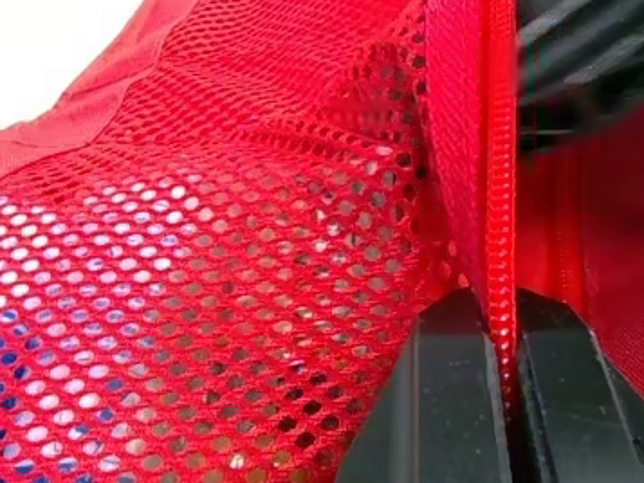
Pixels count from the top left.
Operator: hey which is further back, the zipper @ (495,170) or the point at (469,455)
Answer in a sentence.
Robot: In terms of distance to the camera, between the zipper @ (495,170) and the point at (469,455) the larger belongs to the zipper @ (495,170).
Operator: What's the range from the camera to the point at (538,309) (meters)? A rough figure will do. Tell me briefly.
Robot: The point at (538,309) sits 0.07 m from the camera.
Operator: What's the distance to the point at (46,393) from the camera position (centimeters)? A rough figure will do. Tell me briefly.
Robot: The point at (46,393) sits 11 cm from the camera.
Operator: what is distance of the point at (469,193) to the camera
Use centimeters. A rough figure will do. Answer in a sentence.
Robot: Along the camera's viewing axis, the point at (469,193) is 9 cm out.
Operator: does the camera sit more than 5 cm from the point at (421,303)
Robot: Yes
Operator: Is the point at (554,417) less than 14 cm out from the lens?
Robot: Yes
